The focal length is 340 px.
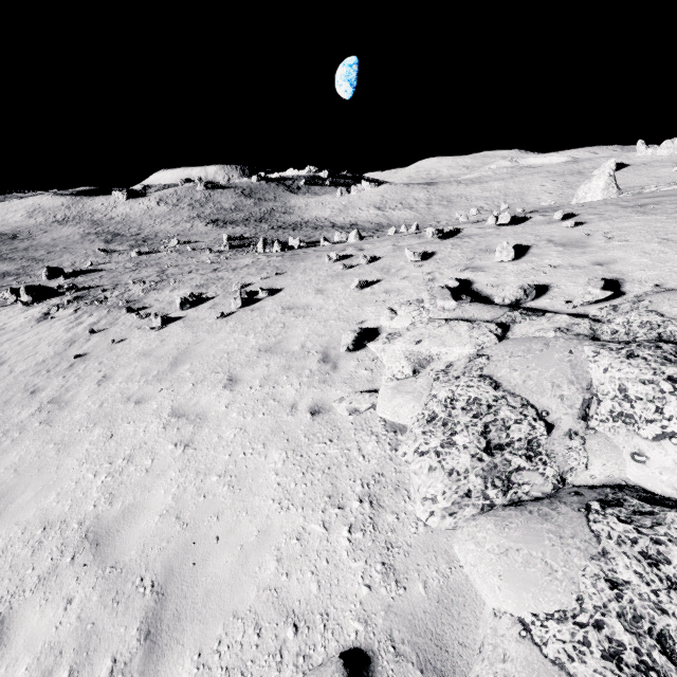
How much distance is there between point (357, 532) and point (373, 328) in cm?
408

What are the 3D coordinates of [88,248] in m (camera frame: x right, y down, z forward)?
(-37.81, -13.67, 51.16)

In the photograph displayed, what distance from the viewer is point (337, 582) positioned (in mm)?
3109

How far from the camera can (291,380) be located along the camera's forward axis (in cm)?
607

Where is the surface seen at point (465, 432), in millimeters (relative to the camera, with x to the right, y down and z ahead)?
(1331, 978, 3535)

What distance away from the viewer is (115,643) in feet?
10.6

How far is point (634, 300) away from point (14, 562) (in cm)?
901

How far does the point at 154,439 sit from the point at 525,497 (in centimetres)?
551

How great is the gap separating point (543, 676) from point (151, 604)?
11.5 ft

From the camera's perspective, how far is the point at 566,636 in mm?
2182

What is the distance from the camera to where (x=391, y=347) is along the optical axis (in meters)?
5.18

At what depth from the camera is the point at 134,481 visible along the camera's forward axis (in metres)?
5.03

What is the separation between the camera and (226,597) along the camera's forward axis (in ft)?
10.8

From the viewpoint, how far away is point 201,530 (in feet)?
13.1

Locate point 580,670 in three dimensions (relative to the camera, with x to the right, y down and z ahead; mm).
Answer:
(1464, 2009, 2051)

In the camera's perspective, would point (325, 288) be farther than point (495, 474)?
Yes

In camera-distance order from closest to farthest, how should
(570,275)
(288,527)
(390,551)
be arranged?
(390,551)
(288,527)
(570,275)

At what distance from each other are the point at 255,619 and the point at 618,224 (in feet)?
32.5

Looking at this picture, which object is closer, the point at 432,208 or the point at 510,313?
the point at 510,313

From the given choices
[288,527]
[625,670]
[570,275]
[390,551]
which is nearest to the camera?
[625,670]

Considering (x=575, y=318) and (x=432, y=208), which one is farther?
(x=432, y=208)

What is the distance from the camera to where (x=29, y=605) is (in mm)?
3844

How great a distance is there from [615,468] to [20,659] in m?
6.04
